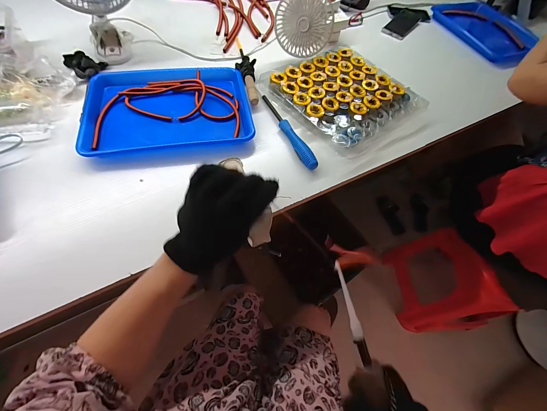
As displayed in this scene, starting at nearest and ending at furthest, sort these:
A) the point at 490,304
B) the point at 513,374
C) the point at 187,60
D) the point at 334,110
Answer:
the point at 334,110, the point at 187,60, the point at 490,304, the point at 513,374

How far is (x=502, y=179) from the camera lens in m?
0.691

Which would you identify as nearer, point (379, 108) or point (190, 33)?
point (379, 108)

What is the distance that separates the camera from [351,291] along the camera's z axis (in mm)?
1317

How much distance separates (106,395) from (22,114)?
54.1 cm

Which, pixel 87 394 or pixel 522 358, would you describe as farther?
pixel 522 358

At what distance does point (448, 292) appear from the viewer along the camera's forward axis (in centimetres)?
89.0

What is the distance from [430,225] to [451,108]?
0.779 metres

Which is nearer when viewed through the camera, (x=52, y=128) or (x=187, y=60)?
(x=52, y=128)

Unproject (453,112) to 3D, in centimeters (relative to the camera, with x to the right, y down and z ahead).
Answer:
(45.7, -23.4, 63.9)

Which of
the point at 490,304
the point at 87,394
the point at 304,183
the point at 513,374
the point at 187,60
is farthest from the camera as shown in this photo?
the point at 513,374

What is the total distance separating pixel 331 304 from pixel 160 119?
96.7 centimetres

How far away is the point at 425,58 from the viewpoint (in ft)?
2.506

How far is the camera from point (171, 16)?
0.766 metres

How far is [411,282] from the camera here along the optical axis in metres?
1.054

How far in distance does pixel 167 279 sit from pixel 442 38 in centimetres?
106.3

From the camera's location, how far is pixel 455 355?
3.495ft

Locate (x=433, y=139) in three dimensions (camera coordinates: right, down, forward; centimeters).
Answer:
(36.2, -14.8, 57.2)

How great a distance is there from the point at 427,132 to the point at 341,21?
16.56 inches

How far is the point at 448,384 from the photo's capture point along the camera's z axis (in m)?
1.063

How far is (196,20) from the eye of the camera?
768mm

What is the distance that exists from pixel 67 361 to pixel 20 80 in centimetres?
55.6

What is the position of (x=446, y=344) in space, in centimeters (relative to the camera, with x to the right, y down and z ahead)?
(74.4, 59.8, 108.5)
